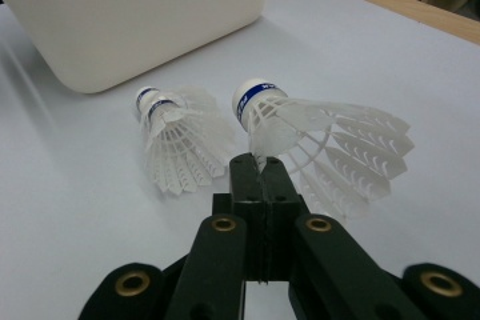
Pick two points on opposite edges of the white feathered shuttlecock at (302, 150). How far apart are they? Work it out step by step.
Actual size ~ 6.4 cm
Edge pixels: (249, 136), (397, 175)
Apparent size = sqrt((397 - 249)**2 + (175 - 136)**2) = 153 px
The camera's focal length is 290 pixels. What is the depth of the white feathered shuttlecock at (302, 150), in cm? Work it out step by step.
Distance = focal length * actual size / apparent size = 290 * 6.4 / 153 = 12.1 cm
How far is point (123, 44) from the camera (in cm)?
25.4
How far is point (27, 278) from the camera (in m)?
0.177
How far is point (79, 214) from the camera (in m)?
0.202
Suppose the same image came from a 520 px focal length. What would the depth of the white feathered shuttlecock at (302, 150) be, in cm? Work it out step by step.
Distance = focal length * actual size / apparent size = 520 * 6.4 / 153 = 21.8 cm
